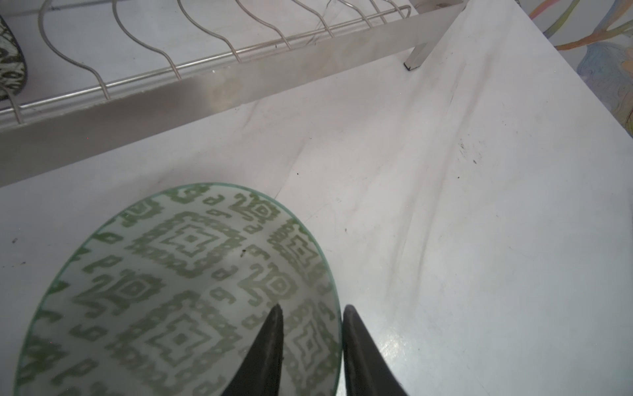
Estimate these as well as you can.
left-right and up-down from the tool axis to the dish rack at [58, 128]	106mm left / 68mm up
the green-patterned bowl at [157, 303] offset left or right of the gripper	82mm left
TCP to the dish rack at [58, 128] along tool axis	34mm
